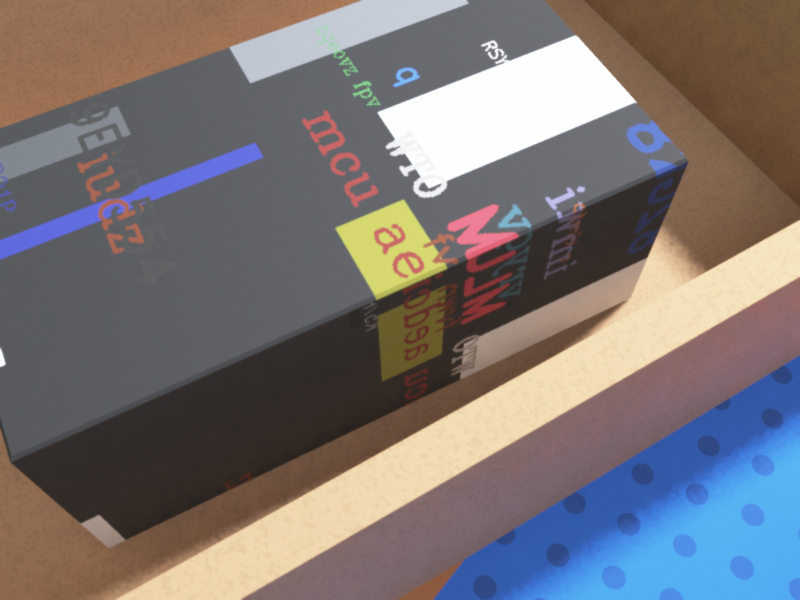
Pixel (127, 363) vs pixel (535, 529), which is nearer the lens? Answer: Pixel (127, 363)
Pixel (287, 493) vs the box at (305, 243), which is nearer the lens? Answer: The box at (305, 243)
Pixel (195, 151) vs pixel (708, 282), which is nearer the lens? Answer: Pixel (708, 282)
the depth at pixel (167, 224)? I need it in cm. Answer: 19.7 cm
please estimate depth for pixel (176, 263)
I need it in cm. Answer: 19.1 cm
